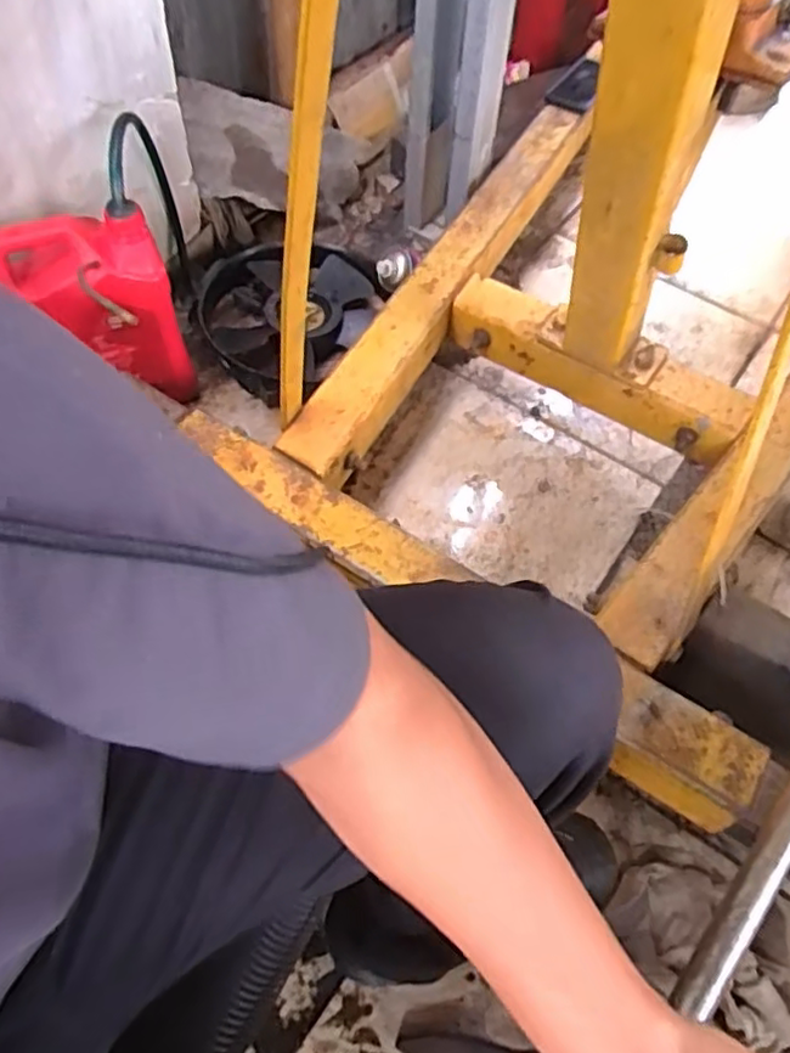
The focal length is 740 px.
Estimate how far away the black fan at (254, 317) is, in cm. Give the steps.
Opposite edges: (195, 302), (382, 301)
True span ≈ 28.3 cm
Apparent span = sqrt((382 - 195)^2 + (302 - 301)^2) = 187 px
Depth = focal length * true span / apparent span = 740 * 28.3 / 187 = 112.0 cm
